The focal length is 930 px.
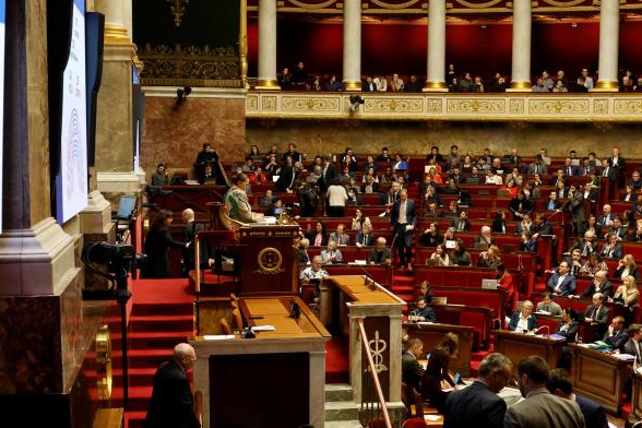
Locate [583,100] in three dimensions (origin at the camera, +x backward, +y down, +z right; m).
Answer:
(-26.17, -3.20, 7.45)

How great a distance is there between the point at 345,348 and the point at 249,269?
5.72ft

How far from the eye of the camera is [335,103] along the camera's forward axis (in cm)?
2781

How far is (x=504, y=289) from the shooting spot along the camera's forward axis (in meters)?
16.3

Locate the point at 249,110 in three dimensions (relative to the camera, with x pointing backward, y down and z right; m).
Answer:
(-27.70, -3.02, -2.08)

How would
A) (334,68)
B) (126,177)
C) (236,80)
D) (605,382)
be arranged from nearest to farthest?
(126,177) < (605,382) < (236,80) < (334,68)

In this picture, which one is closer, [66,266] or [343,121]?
[66,266]

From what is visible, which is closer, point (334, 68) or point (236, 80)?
point (236, 80)

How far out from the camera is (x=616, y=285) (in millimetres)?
15923

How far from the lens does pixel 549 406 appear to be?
4508 mm

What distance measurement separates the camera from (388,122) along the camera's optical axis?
28116 millimetres

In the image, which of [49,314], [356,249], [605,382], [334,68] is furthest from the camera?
[334,68]

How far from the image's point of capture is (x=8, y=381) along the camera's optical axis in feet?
11.0

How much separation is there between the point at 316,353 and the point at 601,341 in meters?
5.18

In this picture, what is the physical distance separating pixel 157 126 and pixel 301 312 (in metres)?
14.9

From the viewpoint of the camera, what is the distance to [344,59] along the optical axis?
28.8 m

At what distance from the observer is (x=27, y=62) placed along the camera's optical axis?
3519 mm

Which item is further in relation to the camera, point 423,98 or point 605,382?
point 423,98

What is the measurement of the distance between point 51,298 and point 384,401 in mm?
8659

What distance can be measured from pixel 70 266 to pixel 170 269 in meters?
12.3

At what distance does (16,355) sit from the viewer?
132 inches

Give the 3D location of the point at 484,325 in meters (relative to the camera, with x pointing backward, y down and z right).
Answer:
(-15.33, 1.86, 2.72)

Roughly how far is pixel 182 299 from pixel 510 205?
414 inches
